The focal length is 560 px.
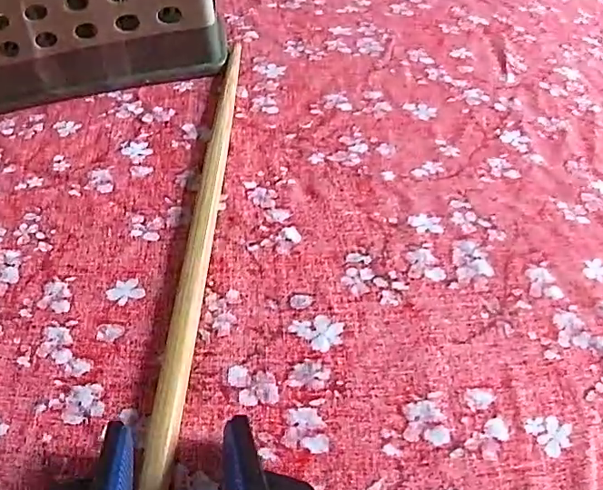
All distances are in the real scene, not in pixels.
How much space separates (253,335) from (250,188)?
59mm

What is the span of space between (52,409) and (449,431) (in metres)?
0.102

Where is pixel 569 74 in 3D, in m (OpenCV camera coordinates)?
(0.135, -0.084, 0.245)

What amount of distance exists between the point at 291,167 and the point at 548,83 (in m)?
0.138

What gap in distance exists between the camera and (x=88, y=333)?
0.148 m

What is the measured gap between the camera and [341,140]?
205 millimetres

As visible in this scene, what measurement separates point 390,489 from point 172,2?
0.640 ft

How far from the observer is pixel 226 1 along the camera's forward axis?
0.294 meters

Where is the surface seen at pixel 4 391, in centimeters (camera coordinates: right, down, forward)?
(-8.0, 4.0, 13.4)

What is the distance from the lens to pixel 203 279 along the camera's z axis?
158 mm

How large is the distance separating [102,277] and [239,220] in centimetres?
4.6

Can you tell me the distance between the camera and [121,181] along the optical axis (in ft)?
0.630

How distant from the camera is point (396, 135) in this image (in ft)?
0.680

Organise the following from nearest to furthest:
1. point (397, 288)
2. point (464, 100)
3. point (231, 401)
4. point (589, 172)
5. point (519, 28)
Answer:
point (231, 401) < point (397, 288) < point (589, 172) < point (464, 100) < point (519, 28)

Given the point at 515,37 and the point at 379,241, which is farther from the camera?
the point at 515,37

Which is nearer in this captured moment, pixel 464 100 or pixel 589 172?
pixel 589 172

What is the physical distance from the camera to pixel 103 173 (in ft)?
0.640

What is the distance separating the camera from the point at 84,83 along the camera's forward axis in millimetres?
232

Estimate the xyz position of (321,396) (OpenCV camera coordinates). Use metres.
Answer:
(0.006, 0.037, 0.136)

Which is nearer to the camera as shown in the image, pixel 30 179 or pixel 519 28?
pixel 30 179

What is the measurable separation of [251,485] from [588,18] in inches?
13.15

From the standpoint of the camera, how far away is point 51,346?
5.70 inches

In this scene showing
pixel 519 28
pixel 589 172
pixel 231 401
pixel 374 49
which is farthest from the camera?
pixel 519 28
